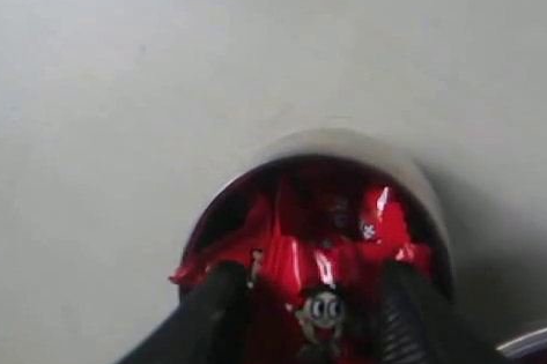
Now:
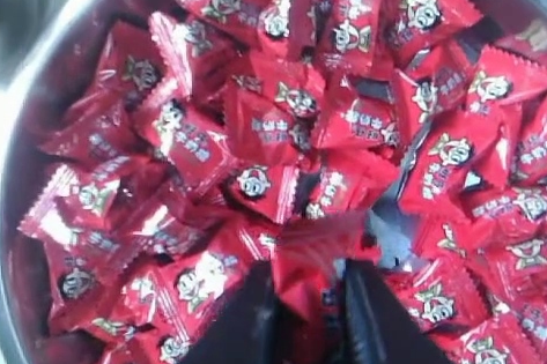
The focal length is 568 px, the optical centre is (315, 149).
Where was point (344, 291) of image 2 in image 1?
on the gripper
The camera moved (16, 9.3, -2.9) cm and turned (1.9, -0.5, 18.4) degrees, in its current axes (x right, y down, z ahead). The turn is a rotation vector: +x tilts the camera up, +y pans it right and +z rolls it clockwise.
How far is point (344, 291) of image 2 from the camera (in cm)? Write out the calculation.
Match in image 1: it moves with the camera, so can't triangulate
Depth by eye ~ 10.3 cm
